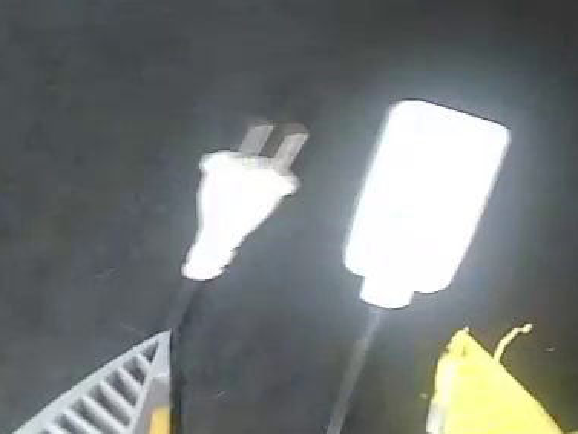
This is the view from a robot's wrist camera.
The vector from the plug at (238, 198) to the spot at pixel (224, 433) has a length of 7.8 centimeters.
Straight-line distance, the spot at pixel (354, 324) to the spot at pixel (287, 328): 2.1 centimeters.
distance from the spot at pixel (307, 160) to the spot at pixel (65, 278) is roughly 8.6 centimeters
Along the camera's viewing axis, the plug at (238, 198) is 21.4 centimeters out.
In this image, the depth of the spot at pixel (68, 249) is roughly 21.9 centimeters.
